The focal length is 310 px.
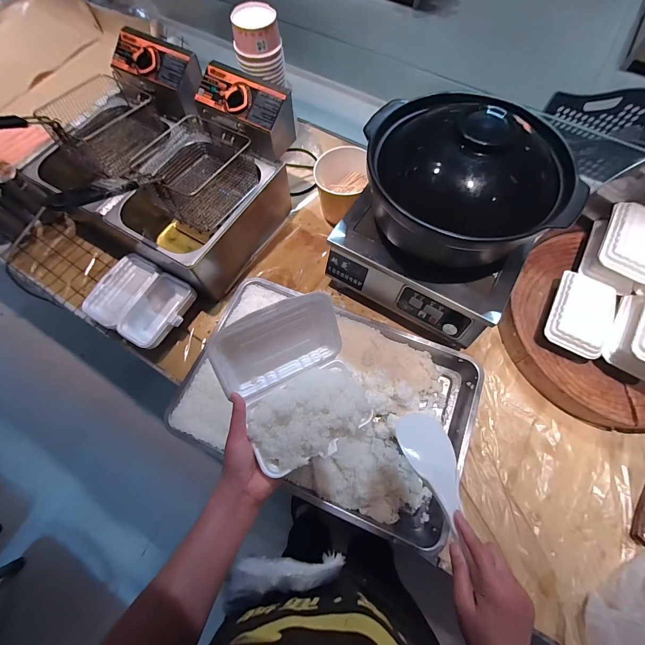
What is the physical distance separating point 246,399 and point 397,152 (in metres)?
0.503

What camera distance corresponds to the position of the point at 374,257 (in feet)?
2.078

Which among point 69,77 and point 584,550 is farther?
point 69,77

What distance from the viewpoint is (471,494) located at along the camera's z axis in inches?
24.34

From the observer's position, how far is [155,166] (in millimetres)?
733

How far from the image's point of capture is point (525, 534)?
0.588 metres

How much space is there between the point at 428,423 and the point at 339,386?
0.162 meters

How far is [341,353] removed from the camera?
0.698 metres

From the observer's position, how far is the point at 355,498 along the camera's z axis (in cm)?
57.5

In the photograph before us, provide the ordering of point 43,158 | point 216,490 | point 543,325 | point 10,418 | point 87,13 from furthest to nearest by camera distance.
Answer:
point 10,418 > point 87,13 > point 43,158 > point 543,325 > point 216,490

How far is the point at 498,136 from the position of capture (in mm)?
492

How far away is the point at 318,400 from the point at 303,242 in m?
0.524

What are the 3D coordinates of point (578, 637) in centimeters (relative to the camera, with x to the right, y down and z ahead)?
(44.0, 54.0, 53.7)

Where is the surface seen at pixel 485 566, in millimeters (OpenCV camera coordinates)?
(198, 296, 380)

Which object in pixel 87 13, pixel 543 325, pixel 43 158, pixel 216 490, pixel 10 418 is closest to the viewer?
pixel 216 490

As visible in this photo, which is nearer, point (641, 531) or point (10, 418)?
point (641, 531)

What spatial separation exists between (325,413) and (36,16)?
175.8 centimetres

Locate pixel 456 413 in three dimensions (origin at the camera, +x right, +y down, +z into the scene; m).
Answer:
(0.285, 0.193, 0.664)

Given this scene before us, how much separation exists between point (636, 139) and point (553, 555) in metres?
1.623

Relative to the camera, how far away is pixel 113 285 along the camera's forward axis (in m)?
0.770

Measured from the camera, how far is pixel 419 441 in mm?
486

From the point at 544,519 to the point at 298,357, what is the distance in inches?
22.63
